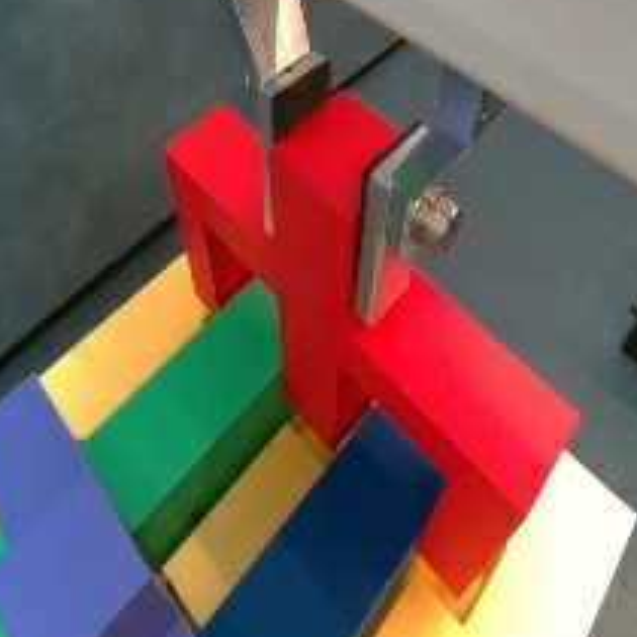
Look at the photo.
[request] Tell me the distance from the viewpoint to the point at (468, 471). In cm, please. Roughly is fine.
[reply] It's roughly 13 centimeters from the lens.
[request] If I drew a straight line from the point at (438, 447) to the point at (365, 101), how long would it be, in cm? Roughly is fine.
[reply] They're about 34 centimeters apart.
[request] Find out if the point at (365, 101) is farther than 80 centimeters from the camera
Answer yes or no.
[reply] No.
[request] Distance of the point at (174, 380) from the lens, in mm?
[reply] 190 millimeters, roughly.
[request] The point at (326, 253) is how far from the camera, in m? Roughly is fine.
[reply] Around 0.13 meters.
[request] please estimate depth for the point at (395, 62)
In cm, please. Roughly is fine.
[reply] It's about 46 centimeters away.
